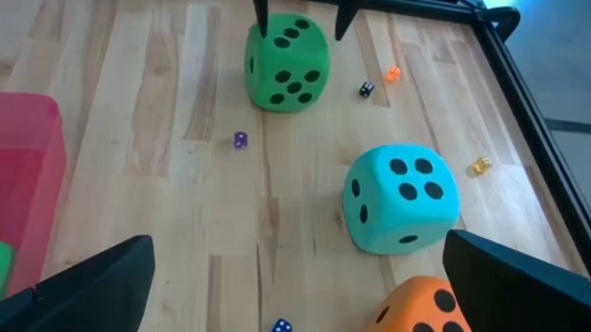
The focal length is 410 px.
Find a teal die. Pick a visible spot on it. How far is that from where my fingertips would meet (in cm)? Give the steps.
Where the fingertips would meet: pixel (309, 257), depth ≈ 10.9 cm
Teal die: pixel (400, 187), depth ≈ 34.3 cm
Ahead = object depth - fingertip depth = 34.3 - 10.9 = 23.4 cm
Right of the fingertips ≈ 10.0 cm
Down from the fingertips ≈ -1.9 cm
Straight-line distance = √(ahead² + right² + down²) = √(23.4² + 10.0² + (-1.9)²) = 25.5 cm
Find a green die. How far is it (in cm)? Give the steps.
Pixel: (288, 57)
Opposite edges: (287, 14), (287, 112)
Apparent size = 112 - 14 = 98 px
Real size ≈ 10.4 cm
Distance from the camera = focal length · real size / apparent size = 410 · 10.4 / 98 = 43.5 cm
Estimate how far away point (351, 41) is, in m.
0.57
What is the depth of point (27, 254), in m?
0.29
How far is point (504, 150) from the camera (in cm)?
50.7
